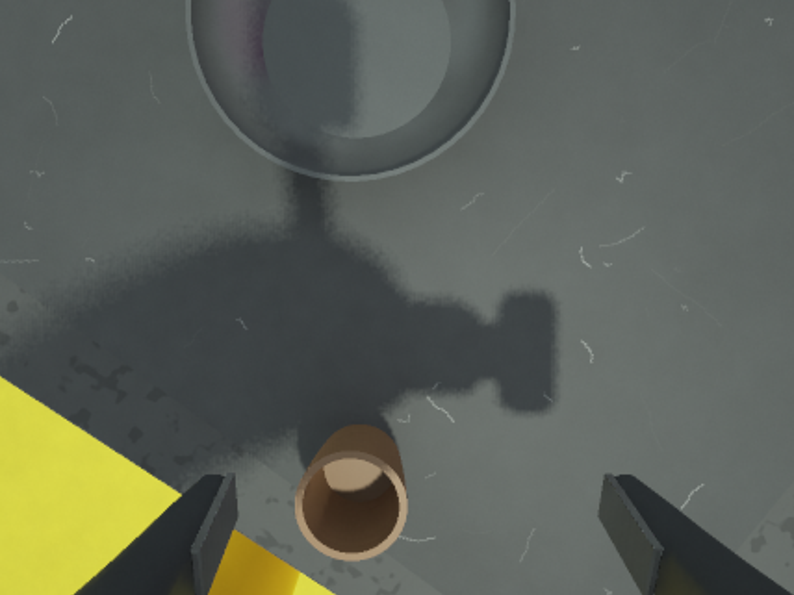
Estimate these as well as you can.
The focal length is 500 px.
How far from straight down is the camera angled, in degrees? 5
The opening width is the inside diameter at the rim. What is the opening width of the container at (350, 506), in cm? 3.2
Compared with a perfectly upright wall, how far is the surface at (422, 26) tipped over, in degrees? 90
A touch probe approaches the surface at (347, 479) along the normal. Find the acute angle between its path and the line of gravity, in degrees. 0
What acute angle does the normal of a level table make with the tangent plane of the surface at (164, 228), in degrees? 90
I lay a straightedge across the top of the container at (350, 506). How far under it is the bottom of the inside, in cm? 3.0
